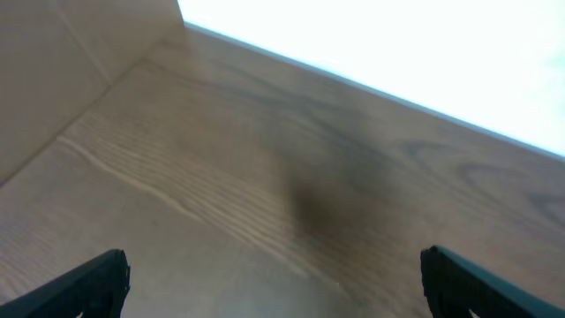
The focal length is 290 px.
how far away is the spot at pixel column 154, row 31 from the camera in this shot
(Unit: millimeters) 569 mm
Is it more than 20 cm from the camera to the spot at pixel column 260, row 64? yes
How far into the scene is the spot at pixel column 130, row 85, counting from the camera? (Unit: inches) 21.0 in
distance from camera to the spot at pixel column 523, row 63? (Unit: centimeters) 38.8 cm
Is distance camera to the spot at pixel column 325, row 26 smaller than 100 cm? yes
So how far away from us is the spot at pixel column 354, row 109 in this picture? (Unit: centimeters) 51.4 cm
